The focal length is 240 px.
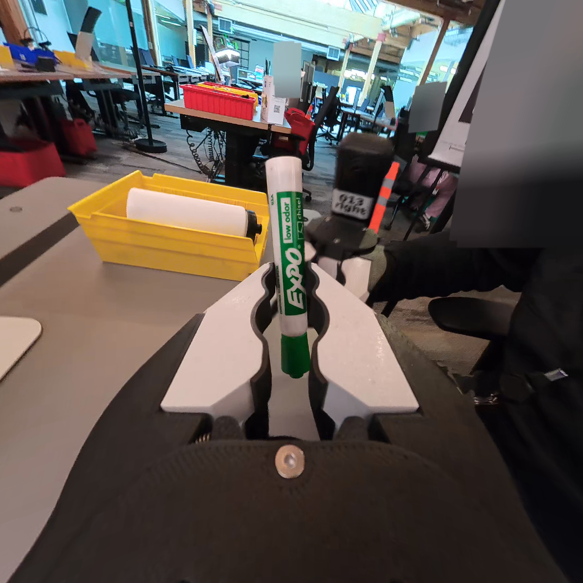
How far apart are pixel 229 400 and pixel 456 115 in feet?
2.35

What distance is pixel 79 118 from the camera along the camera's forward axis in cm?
257.8

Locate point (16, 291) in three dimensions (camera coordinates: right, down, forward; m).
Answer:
(-0.407, 0.001, 0.363)

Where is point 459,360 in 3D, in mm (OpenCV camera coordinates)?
(924, 381, 1344)

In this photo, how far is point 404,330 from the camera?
1.47 meters

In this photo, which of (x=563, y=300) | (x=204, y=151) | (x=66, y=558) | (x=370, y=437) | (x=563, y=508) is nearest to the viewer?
(x=66, y=558)

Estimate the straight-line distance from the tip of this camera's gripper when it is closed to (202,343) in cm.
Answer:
8.3

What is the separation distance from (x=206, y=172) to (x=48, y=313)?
8.550ft

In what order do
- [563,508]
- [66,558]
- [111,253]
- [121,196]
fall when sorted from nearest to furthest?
[66,558], [563,508], [111,253], [121,196]

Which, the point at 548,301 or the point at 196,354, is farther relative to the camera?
the point at 548,301

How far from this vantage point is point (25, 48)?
209.1 centimetres

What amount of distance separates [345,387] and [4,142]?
2892 mm

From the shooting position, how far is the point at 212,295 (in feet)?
1.39

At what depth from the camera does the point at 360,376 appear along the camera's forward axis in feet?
0.23

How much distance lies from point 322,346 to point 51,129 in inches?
149.78

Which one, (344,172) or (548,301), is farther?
(548,301)

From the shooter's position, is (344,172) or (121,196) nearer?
(344,172)

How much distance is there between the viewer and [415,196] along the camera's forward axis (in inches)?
104.35

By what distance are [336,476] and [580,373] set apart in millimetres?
318

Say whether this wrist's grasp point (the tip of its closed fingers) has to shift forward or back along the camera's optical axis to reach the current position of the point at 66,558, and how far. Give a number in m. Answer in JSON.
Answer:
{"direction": "back", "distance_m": 0.114}

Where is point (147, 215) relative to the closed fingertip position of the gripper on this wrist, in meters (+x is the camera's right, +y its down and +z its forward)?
(-0.228, -0.105, 0.236)

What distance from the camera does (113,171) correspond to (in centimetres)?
249.6

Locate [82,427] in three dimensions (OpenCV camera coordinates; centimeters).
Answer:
(-21.5, 14.0, 25.2)

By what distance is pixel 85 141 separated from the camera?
2.65 m

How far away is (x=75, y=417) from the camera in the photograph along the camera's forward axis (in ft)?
0.84

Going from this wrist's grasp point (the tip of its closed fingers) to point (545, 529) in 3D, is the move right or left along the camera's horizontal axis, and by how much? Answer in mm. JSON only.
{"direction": "right", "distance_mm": 242}

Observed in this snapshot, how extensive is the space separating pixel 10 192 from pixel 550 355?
9.925ft
